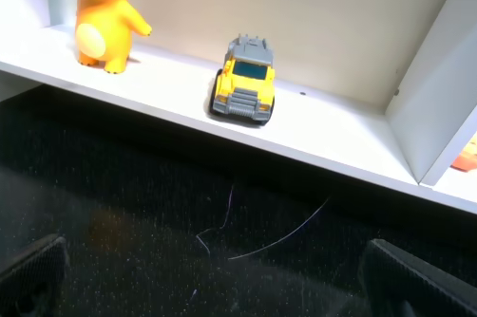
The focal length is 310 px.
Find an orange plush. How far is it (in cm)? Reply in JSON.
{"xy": [110, 18], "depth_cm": 34.1}
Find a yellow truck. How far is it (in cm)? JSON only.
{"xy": [243, 88], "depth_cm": 28.7}
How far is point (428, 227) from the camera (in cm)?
37.0
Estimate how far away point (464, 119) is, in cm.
24.6
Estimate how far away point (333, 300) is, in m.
0.267
